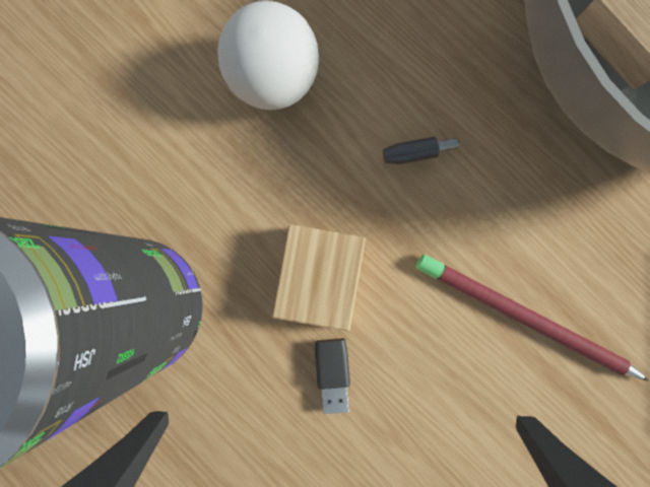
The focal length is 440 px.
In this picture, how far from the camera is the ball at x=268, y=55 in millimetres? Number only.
179
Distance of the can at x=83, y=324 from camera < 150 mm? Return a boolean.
True
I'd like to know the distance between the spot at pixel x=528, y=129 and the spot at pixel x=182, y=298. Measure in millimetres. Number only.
183
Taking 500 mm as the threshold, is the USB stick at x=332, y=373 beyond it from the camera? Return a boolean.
False
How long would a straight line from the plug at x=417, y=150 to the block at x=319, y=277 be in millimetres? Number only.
76
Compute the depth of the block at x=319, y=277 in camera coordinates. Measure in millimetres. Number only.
199
